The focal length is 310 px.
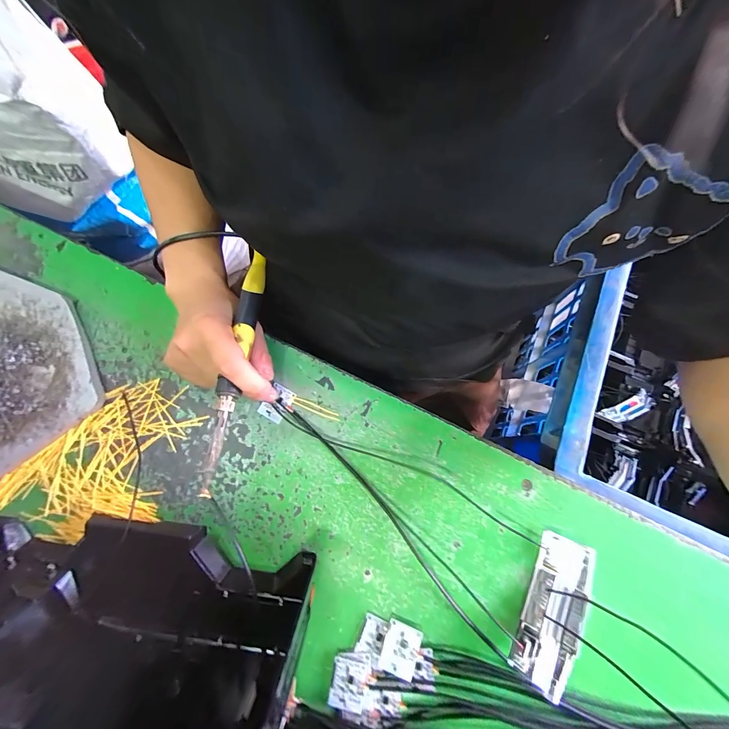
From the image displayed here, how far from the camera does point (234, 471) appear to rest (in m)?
0.280

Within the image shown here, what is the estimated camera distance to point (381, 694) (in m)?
0.234

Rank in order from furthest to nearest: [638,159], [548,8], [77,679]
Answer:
[77,679], [638,159], [548,8]

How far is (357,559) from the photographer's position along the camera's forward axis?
25.8 cm

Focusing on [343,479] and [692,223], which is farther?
[343,479]

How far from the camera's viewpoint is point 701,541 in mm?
257

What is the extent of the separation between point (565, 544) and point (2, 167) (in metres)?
0.881

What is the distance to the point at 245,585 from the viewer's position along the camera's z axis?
0.249 meters

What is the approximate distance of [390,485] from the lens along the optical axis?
27.2 centimetres

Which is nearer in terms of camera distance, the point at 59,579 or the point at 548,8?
the point at 548,8

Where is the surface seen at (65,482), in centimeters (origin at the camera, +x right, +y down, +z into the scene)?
(-27.2, 10.8, 28.3)

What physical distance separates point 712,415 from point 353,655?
0.993ft

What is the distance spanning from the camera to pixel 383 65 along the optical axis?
136mm

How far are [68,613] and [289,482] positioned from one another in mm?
194

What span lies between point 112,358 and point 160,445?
105mm

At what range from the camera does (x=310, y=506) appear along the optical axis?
10.64 inches

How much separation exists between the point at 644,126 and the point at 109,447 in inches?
16.51

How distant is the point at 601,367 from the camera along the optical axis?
12.28 inches

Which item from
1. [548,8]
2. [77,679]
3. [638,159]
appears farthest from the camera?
[77,679]

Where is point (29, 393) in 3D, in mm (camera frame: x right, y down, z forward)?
(-317, 27, 293)

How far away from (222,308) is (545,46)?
9.53 inches

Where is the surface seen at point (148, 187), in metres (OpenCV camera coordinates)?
(-0.205, -0.169, 0.296)
